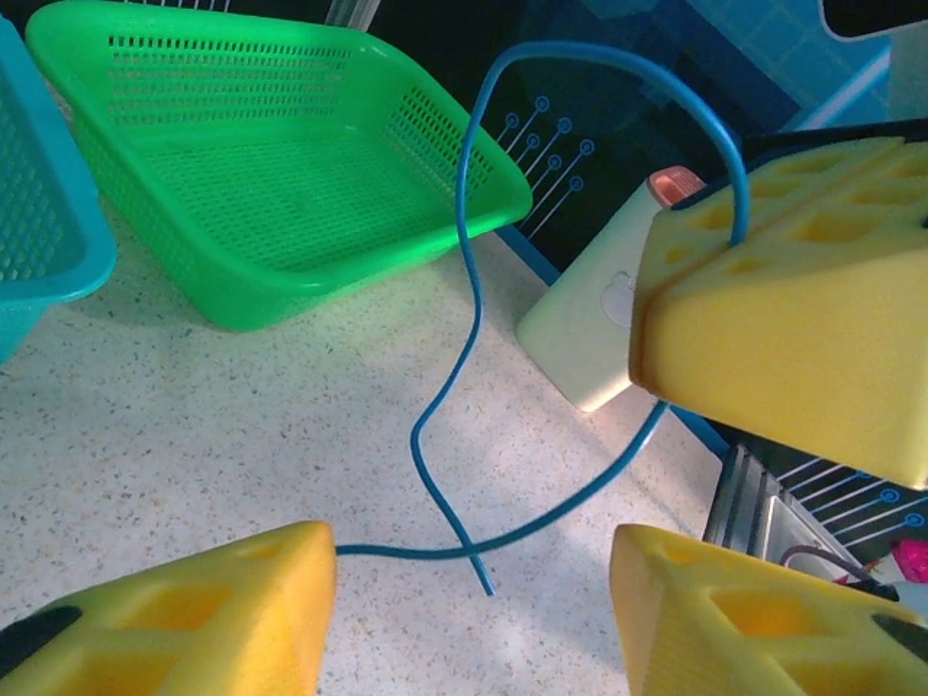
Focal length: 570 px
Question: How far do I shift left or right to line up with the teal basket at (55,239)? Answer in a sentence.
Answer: Taken left-right from the claw, the teal basket at (55,239) is located 8.2 in to the left.

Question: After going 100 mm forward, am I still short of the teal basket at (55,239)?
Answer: Yep

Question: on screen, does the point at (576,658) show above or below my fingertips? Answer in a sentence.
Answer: In the camera image, the point at (576,658) is below the fingertips.

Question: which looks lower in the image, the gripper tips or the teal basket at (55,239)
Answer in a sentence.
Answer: The gripper tips are lower in the image.

